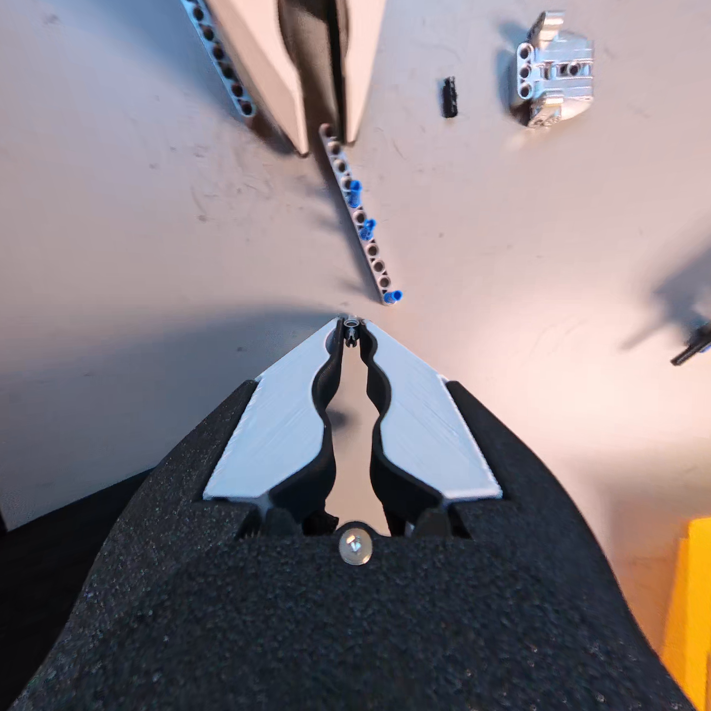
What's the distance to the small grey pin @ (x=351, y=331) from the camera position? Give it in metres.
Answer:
0.140 metres
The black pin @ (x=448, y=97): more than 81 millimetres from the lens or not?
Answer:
yes
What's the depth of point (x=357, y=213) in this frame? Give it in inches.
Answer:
5.7 inches
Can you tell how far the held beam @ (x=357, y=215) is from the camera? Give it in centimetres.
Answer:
14.6 centimetres
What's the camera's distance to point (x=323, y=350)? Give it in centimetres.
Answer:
11.1 centimetres
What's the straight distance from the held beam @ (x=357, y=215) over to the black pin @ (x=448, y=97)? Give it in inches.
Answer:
2.7 inches
